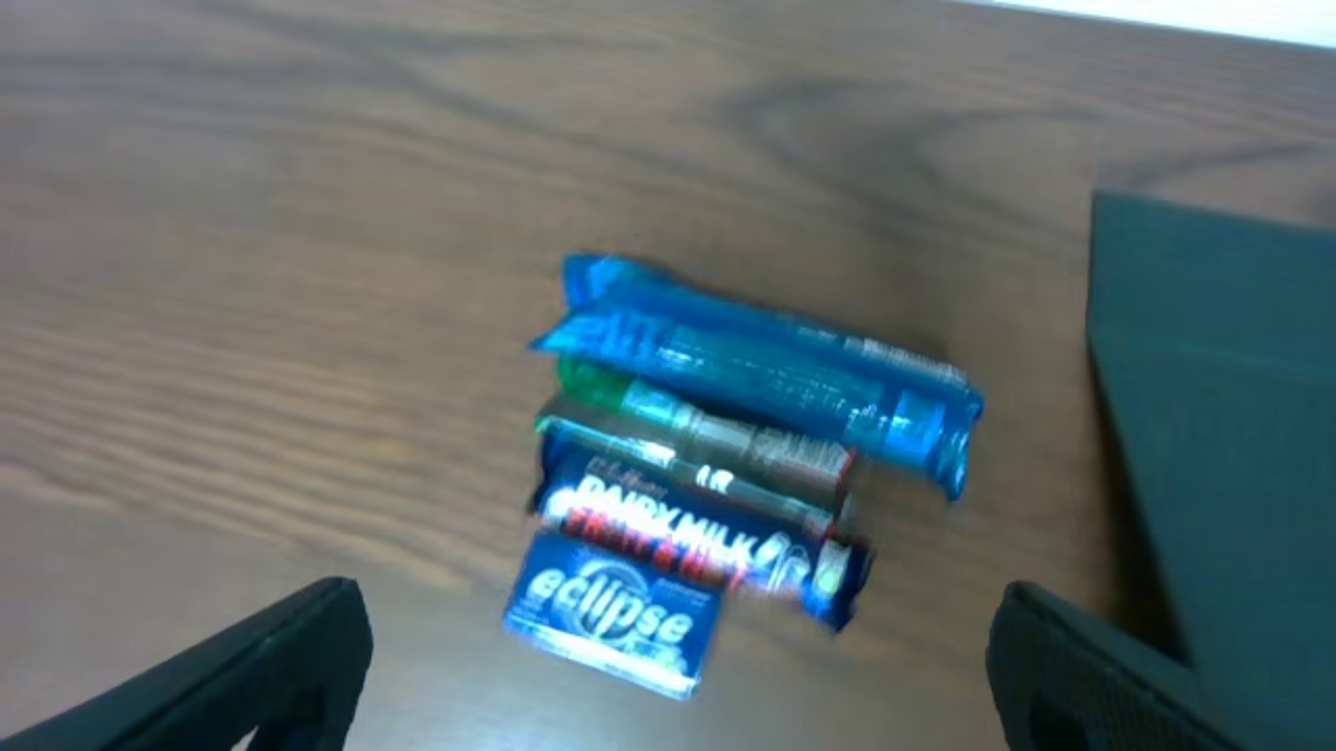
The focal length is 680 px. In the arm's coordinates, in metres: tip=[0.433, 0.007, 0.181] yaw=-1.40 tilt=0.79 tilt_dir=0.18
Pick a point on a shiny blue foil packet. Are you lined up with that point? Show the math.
Shiny blue foil packet: at (606, 612)
Where the gripper would land if lowered straight down: (670, 611)
Gap right in the picture: about -0.024 m
Gap up in the picture: about -0.001 m
Picture right, in the arm's axes = (cos(yaw), sin(yaw)) = (cos(-1.40), sin(-1.40)) = (0.170, -0.985)
Picture up, in the arm's axes = (-sin(yaw), cos(yaw)) = (0.985, 0.170)
Move = gap right * picture right + gap up * picture up = -0.024 * (0.170, -0.985) + (-0.001) * (0.985, 0.170) = (-0.005, 0.023) m
Goal = tip + move = (0.433, 0.007) + (-0.005, 0.023) = (0.428, 0.030) m
Length of the move = sqrt((-0.005)^2 + 0.023^2) = 0.024 m
Lined up (within 0.02 m)? 0.024 >= 0.02, so no
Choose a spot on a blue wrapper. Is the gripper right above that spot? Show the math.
Blue wrapper: at (610, 499)
Where the gripper would land if lowered straight down: (670, 611)
Gap right in the picture: about -0.024 m
Gap up in the picture: about 0.042 m
Picture right, in the arm's axes = (cos(yaw), sin(yaw)) = (cos(-1.40), sin(-1.40)) = (0.170, -0.985)
Picture up, in the arm's axes = (-sin(yaw), cos(yaw)) = (0.985, 0.170)
Move = gap right * picture right + gap up * picture up = -0.024 * (0.170, -0.985) + 0.042 * (0.985, 0.170) = (0.037, 0.031) m
Goal = tip + move = (0.433, 0.007) + (0.037, 0.031) = (0.470, 0.038) m
Length of the move = sqrt(0.037^2 + 0.031^2) = 0.048 m
Lined up (within 0.02 m)? 0.048 >= 0.02, so no
